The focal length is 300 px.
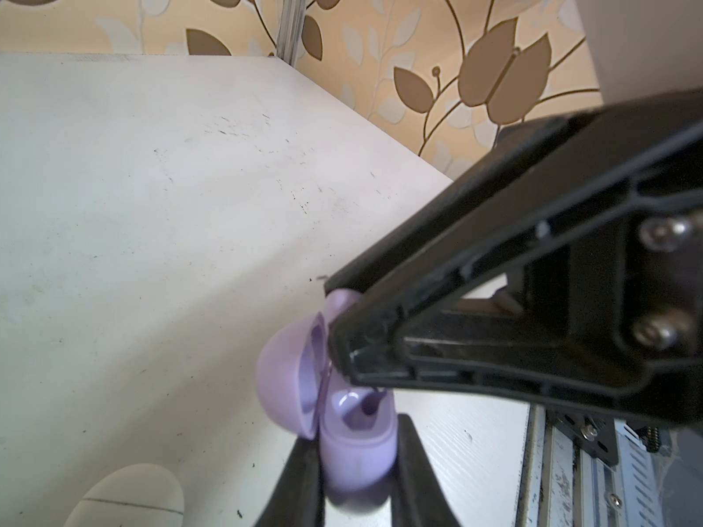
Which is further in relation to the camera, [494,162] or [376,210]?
[376,210]

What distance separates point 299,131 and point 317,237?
234 millimetres

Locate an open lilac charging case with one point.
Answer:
(362, 451)

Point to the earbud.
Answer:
(338, 303)

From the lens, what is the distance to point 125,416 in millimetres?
184

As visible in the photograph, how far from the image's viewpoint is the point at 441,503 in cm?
6.2

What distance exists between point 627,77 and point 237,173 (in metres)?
0.36

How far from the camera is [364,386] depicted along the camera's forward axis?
0.07 m

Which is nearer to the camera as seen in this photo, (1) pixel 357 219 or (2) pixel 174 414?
(2) pixel 174 414

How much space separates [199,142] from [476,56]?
0.50 meters

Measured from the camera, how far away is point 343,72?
687mm

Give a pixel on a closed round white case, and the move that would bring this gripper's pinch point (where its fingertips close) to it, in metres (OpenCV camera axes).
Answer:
[129,497], offset (-0.112, 0.058, 0.055)

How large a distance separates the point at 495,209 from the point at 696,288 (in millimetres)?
37

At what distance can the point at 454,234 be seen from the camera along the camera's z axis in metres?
0.06

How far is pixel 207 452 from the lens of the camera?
18.6 cm

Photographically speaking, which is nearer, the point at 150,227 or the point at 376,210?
the point at 150,227

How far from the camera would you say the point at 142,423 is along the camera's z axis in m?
0.18

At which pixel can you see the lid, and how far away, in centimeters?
(285, 379), 7.5 centimeters

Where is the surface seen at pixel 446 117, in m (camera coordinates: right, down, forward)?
(0.198, -0.285, 0.606)

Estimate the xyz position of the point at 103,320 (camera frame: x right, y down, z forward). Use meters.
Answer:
(-0.176, 0.038, 0.214)

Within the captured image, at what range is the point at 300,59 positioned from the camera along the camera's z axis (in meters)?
0.73
